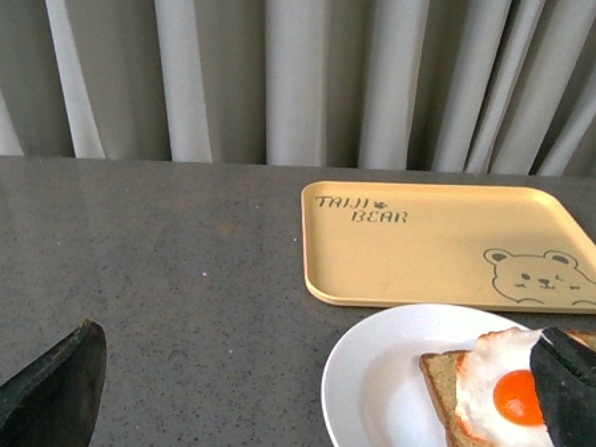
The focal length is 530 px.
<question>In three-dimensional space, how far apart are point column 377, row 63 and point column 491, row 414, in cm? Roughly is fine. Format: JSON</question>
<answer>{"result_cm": 45}</answer>
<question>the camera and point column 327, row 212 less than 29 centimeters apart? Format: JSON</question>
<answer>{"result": false}</answer>
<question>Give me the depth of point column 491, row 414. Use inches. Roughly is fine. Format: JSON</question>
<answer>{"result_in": 13}</answer>
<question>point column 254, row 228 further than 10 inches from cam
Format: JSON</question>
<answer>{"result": true}</answer>
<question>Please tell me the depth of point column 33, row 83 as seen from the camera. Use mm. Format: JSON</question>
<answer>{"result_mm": 689}</answer>
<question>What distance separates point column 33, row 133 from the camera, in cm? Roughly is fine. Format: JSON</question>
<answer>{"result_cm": 72}</answer>
